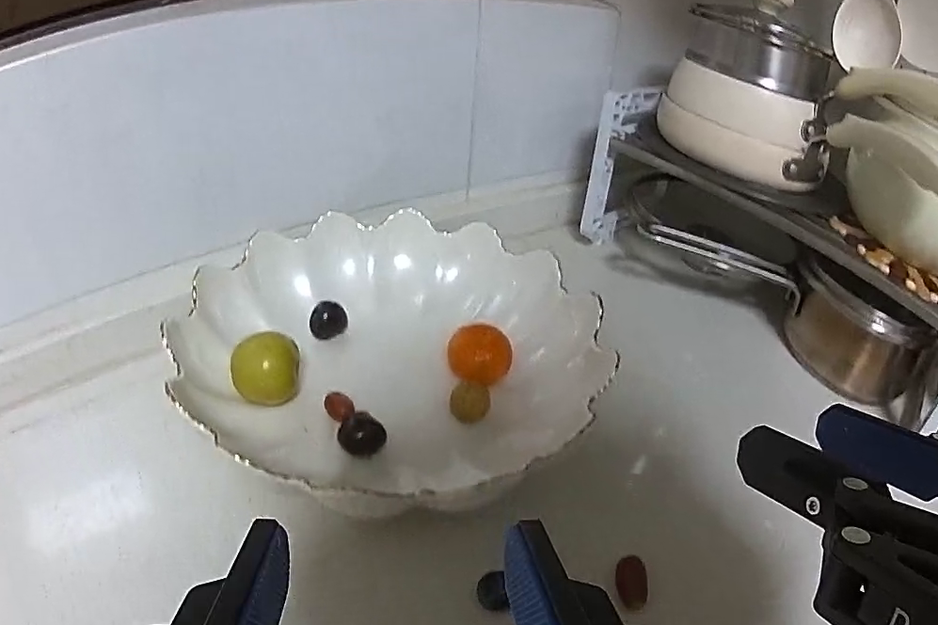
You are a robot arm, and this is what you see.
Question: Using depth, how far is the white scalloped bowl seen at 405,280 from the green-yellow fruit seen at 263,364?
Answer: 15.6cm

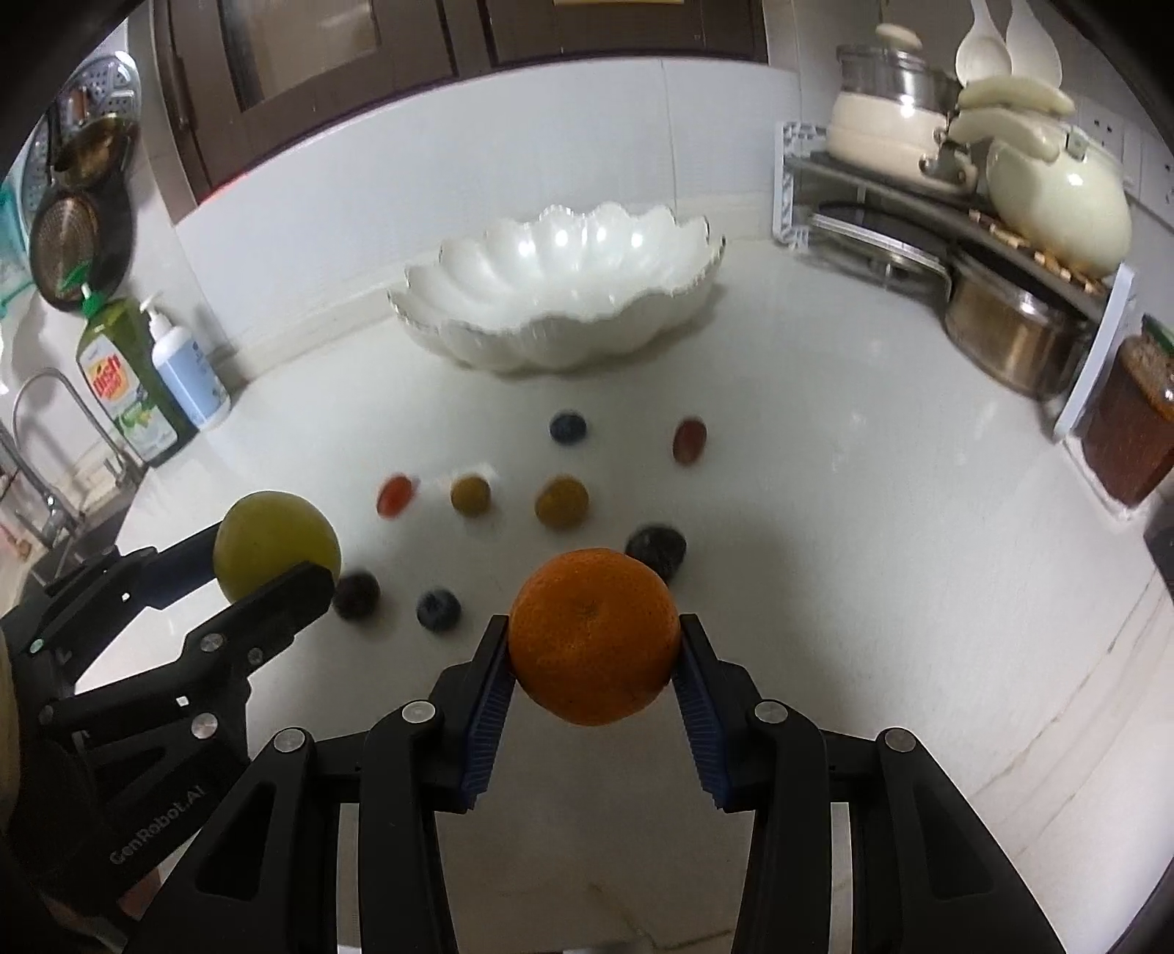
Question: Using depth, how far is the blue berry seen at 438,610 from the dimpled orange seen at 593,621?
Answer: 12.8cm

